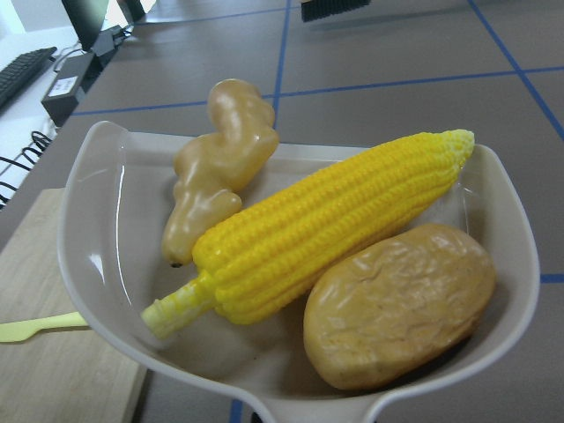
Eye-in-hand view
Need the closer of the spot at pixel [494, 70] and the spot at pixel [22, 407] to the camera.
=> spot at pixel [22, 407]
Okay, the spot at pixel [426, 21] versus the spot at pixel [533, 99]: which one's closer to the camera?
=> spot at pixel [533, 99]
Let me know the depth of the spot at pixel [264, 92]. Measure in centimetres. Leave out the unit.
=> 73.3
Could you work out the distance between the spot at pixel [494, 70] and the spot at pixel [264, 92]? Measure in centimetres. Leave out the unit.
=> 38.5
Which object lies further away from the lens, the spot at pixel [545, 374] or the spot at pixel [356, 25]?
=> spot at pixel [356, 25]
